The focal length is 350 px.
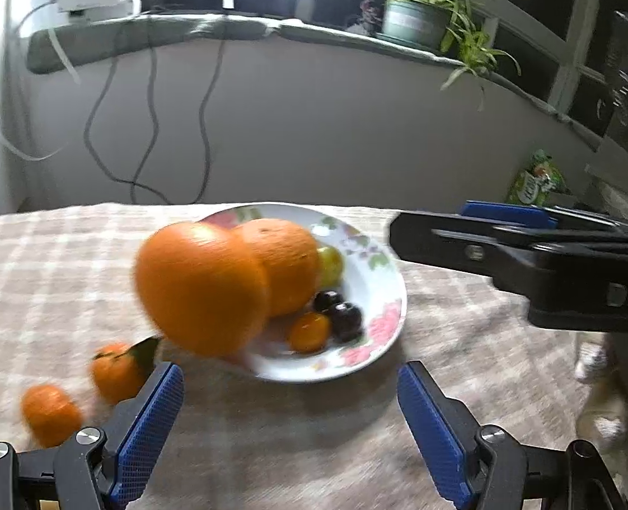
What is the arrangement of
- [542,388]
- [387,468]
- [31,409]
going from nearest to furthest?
1. [31,409]
2. [387,468]
3. [542,388]

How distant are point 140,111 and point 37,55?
227mm

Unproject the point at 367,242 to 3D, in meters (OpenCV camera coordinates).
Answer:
(0.046, -0.011, 0.295)

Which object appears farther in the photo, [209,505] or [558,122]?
[558,122]

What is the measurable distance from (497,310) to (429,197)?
0.537 meters

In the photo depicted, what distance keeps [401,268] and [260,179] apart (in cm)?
41.1

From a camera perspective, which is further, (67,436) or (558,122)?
(558,122)

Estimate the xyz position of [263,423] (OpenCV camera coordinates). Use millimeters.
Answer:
(-29, 100, 186)

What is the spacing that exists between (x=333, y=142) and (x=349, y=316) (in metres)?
0.495

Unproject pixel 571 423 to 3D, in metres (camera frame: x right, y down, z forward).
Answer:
(0.229, 0.141, 0.212)

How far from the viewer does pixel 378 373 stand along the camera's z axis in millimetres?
231

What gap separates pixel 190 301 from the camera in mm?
146

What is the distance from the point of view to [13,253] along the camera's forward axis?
0.236m

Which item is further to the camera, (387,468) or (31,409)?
(387,468)

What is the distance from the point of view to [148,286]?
5.94 inches

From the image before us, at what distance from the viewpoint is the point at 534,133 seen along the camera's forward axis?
2.448 ft

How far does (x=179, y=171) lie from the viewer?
589 millimetres

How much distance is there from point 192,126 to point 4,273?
16.03 inches

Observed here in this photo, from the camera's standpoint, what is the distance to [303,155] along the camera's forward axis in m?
0.647

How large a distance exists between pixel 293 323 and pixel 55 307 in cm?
18.6

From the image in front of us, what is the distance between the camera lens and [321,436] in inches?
7.30

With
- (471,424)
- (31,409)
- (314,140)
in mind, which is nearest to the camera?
(471,424)

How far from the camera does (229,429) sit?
17.8cm
